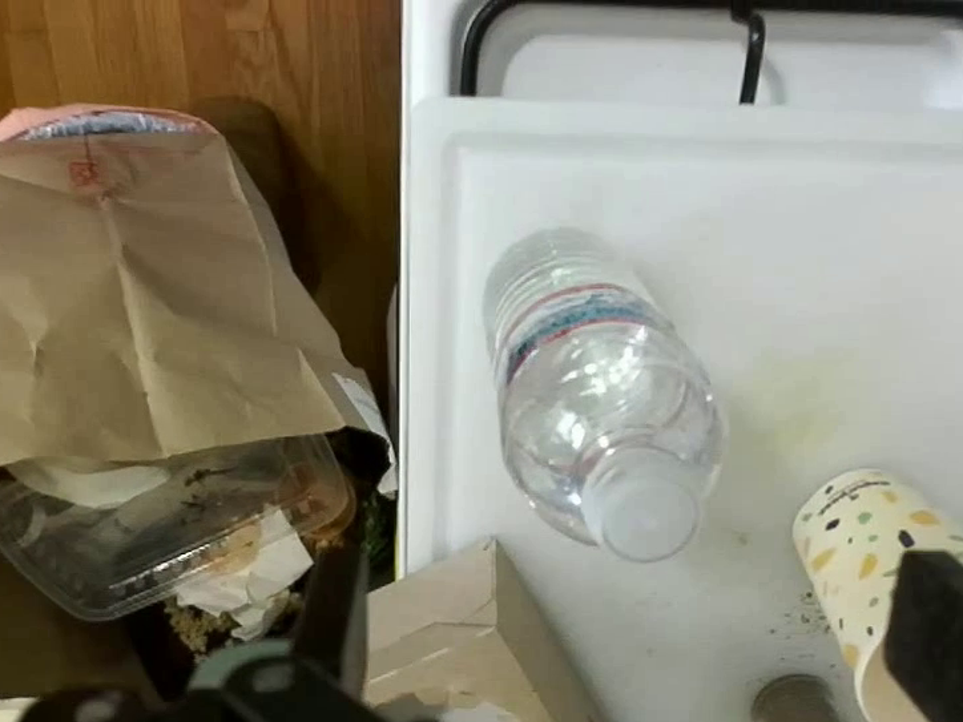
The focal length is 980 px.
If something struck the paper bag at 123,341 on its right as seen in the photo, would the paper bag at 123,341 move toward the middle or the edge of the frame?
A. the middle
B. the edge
B. the edge
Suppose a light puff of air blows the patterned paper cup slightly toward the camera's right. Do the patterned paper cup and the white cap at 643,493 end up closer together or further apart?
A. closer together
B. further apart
B. further apart
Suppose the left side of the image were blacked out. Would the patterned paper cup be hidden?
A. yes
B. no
B. no
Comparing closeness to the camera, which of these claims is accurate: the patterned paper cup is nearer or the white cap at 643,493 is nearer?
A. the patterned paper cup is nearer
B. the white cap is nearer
B. the white cap is nearer
